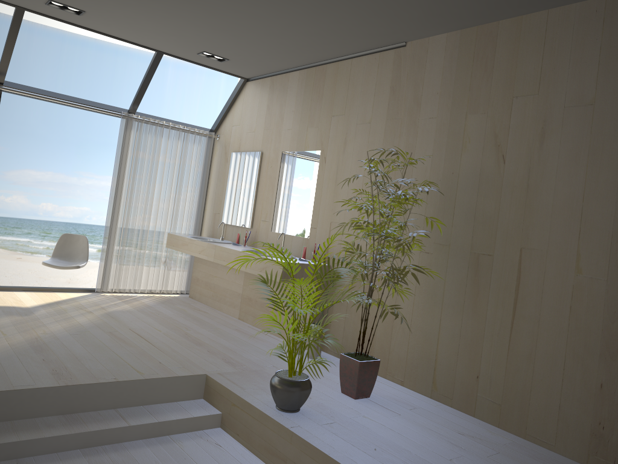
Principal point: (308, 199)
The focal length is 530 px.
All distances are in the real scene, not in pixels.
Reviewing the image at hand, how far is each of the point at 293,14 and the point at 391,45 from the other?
93 cm

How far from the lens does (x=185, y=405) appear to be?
3550 mm

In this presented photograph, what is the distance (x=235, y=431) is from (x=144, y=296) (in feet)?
11.0

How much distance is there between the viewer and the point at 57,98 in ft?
19.0

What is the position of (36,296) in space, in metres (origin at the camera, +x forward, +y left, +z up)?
(5.49, 2.80, -1.00)

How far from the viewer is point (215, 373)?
3779mm

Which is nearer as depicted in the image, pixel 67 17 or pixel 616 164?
pixel 616 164

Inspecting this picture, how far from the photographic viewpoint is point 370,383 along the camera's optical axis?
3.67m

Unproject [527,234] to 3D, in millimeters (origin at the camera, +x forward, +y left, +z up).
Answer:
(3456, -1411, -221)

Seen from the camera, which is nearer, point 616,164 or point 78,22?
point 616,164

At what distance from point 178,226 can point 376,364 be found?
146 inches

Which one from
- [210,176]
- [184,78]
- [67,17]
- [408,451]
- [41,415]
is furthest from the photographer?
[184,78]

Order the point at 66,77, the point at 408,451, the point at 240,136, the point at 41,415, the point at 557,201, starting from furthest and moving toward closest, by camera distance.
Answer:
the point at 66,77 → the point at 240,136 → the point at 557,201 → the point at 41,415 → the point at 408,451

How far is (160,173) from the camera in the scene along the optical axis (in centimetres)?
645

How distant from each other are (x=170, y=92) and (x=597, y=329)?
1515cm

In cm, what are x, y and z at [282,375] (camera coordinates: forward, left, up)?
(323, 16, -106)

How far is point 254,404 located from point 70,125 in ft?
46.1

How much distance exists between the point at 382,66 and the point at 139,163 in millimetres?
3190

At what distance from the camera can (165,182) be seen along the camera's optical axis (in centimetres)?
648

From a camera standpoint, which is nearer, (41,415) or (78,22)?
(41,415)

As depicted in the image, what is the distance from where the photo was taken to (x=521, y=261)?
3.47 meters

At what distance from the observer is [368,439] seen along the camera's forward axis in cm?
296

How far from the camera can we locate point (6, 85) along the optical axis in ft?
18.0
